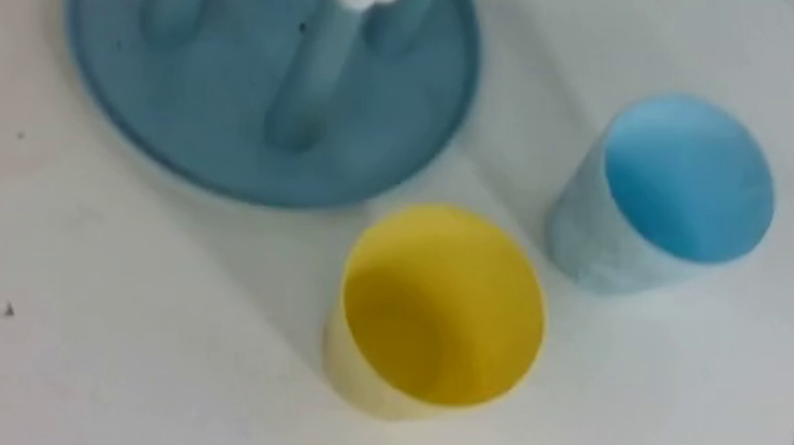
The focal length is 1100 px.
- To slide the light blue cup at pixel [668, 201] toward the centre of the photo, which side of it should you push on, left or right?
= right
- Project the centers of the yellow cup at pixel [437, 325] and the light blue cup at pixel [668, 201] onto the image's horizontal axis. Which end of the resulting interval, right or left, comes from the yellow cup at pixel [437, 325]?
= left
